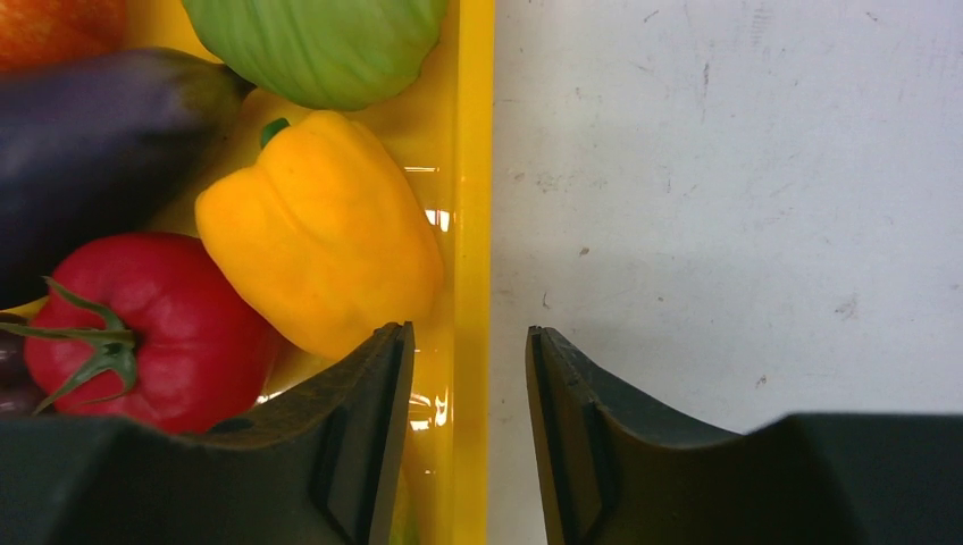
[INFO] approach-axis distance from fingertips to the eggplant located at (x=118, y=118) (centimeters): 6.6
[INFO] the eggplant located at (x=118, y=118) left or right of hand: left
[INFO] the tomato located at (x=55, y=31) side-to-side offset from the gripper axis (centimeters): left 15.2
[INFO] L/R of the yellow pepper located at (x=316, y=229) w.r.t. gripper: left
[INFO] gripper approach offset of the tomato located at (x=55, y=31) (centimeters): 10.1
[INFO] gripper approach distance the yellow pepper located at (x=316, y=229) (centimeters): 3.0
